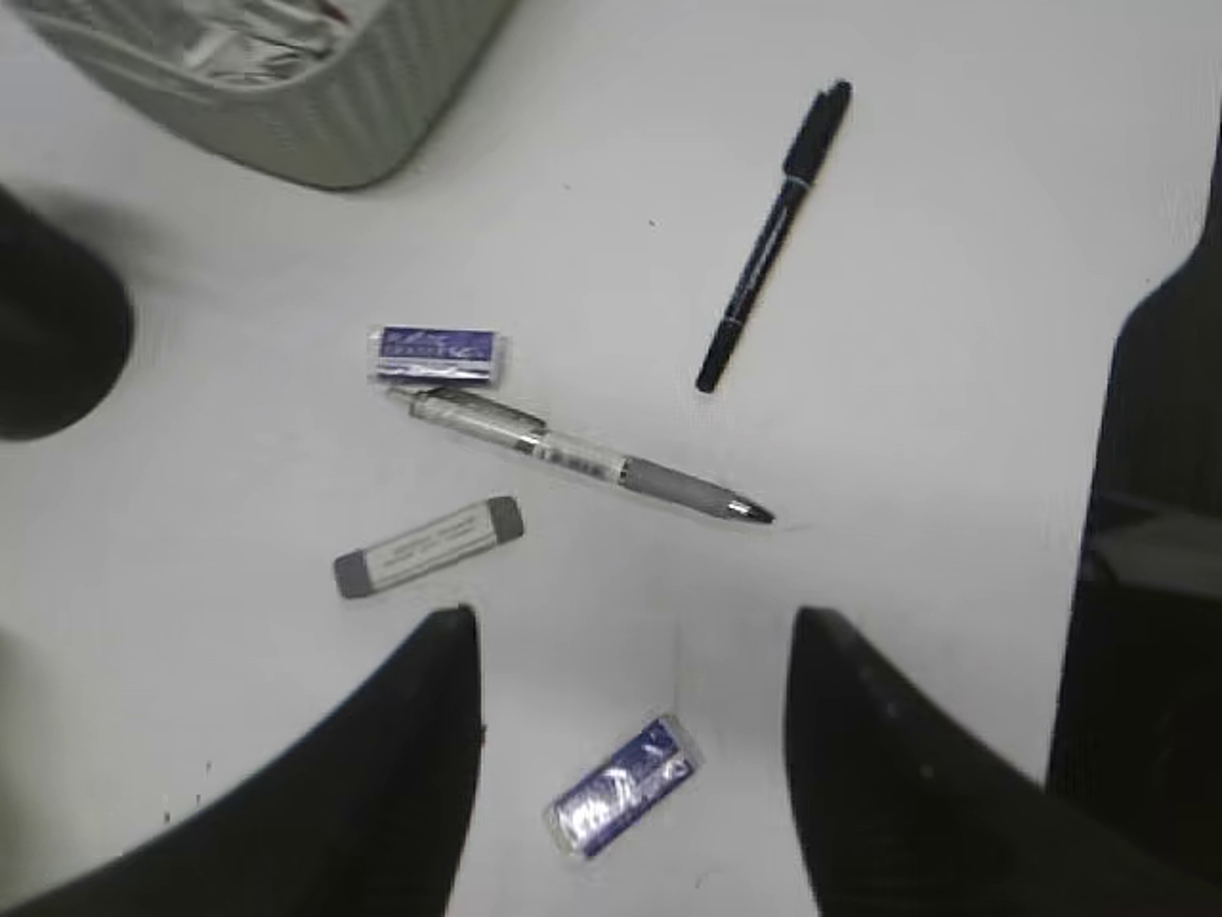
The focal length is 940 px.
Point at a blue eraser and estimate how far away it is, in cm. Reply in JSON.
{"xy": [625, 788], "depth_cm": 30.4}
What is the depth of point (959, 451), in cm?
33.9
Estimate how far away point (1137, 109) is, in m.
0.38
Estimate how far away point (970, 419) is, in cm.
34.3
